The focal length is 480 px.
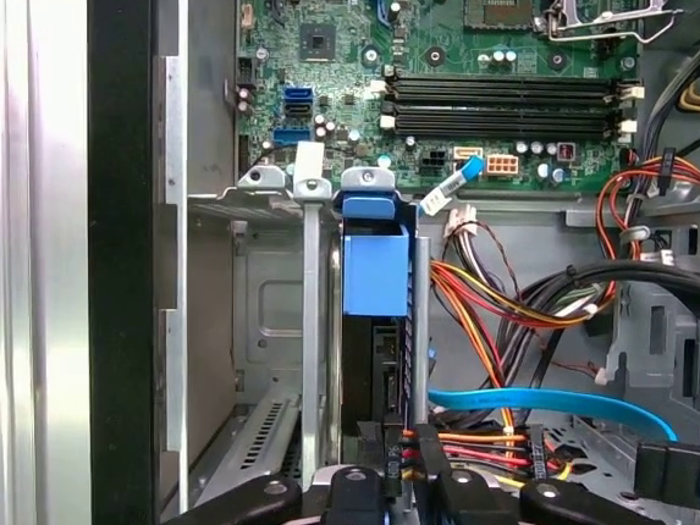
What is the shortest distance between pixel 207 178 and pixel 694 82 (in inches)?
11.00

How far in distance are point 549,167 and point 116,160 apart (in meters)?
0.242

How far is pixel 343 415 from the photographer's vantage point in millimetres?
162

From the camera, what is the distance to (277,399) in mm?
299

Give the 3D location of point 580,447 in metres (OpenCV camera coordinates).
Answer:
(0.133, 0.106, 0.272)

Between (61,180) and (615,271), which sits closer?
(615,271)

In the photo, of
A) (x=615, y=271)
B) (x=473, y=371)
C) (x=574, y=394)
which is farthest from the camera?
(x=473, y=371)

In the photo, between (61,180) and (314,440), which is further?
(61,180)

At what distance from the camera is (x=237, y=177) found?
29.6 centimetres

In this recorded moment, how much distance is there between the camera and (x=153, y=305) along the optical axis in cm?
14.2

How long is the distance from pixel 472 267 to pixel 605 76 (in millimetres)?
144

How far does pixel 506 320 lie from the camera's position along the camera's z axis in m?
0.259

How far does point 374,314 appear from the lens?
6.19 inches

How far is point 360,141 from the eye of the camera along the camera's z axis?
0.956ft

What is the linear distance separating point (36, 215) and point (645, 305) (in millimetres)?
371

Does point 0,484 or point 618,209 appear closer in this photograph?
point 618,209

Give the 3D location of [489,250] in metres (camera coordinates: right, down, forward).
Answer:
(0.088, -0.007, 0.304)

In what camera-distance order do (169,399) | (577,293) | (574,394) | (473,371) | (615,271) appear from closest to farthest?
(169,399)
(574,394)
(615,271)
(577,293)
(473,371)

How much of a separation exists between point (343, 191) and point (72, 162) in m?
0.241

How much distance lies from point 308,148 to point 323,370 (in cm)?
12.0

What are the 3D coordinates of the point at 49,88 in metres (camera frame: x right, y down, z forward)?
(-0.193, -0.112, 0.313)

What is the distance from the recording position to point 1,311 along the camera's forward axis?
0.318m

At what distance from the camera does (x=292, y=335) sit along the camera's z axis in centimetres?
31.1
